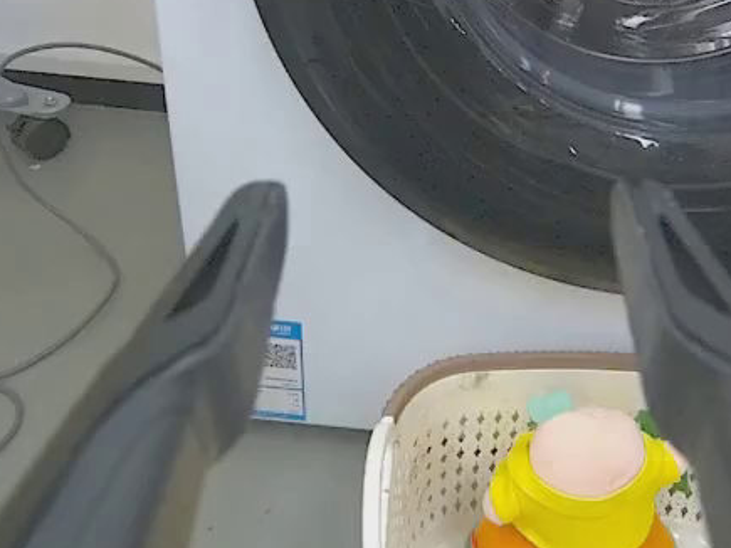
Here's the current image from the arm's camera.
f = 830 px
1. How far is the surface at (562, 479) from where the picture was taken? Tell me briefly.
The depth of the surface at (562, 479) is 53.5 centimetres.
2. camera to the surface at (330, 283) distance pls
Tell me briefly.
Relative to the camera, the surface at (330, 283) sits at a depth of 60.0 centimetres.
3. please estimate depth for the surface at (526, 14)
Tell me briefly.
The surface at (526, 14) lies at roughly 47.9 centimetres from the camera.
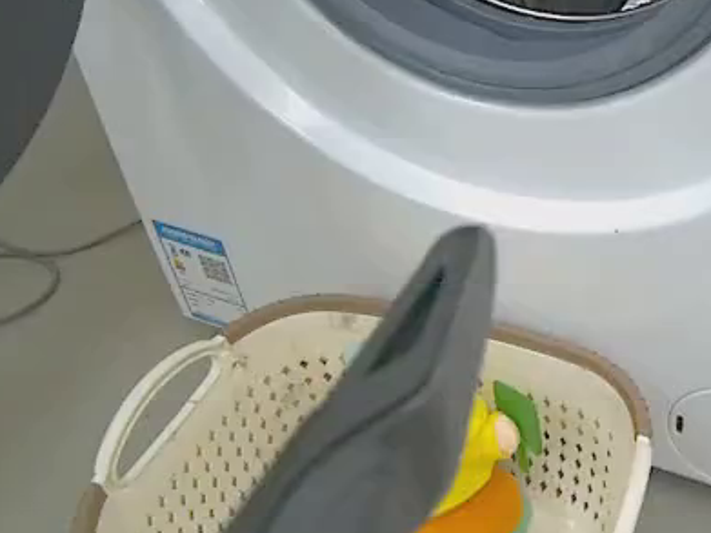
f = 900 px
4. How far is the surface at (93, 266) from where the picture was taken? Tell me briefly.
The depth of the surface at (93, 266) is 99.7 centimetres.
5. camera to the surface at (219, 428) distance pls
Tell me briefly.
Relative to the camera, the surface at (219, 428) sits at a depth of 65.3 centimetres.
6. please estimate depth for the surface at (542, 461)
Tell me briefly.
The surface at (542, 461) lies at roughly 61.2 centimetres from the camera.
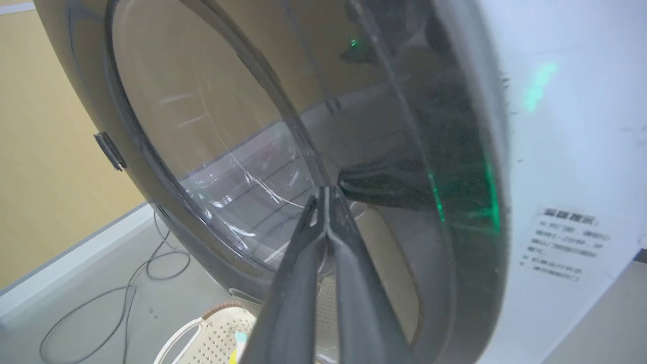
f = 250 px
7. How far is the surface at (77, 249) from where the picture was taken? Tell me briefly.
The depth of the surface at (77, 249) is 83.7 centimetres.
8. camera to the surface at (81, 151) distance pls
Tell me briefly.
Relative to the camera, the surface at (81, 151) sits at a depth of 80.0 centimetres.
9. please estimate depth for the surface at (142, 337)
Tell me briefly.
The surface at (142, 337) lies at roughly 61.3 centimetres from the camera.
